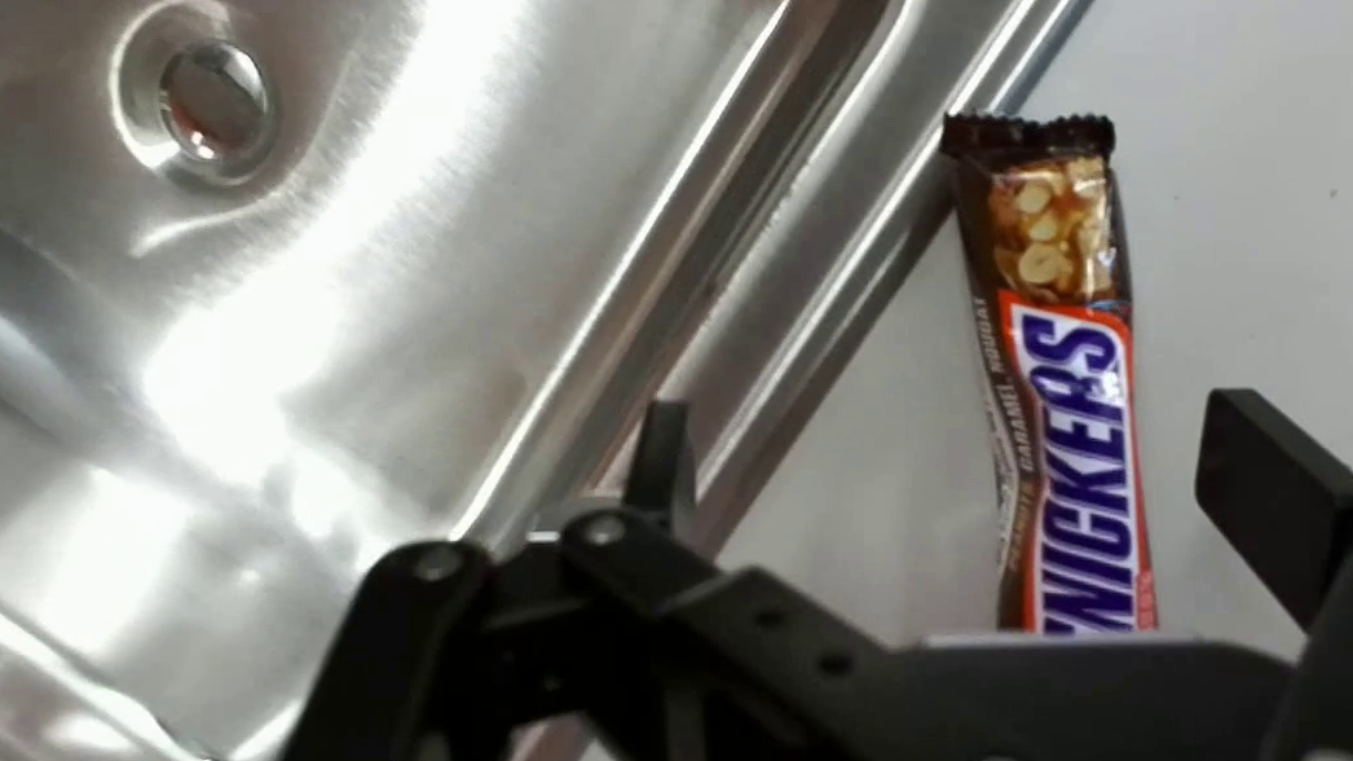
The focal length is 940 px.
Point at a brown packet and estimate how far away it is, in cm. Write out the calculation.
Location: (1039, 215)
Edges: (985, 379), (1130, 364)
Size in the image = sqrt((1130 - 985)**2 + (379 - 364)**2) = 146 px
Physical size ~ 2.9 cm
Distance from the camera = focal length * physical size / size in the image = 940 * 2.9 / 146 = 18.7 cm
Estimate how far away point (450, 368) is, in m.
0.35
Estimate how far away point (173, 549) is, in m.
0.35
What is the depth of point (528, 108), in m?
0.33
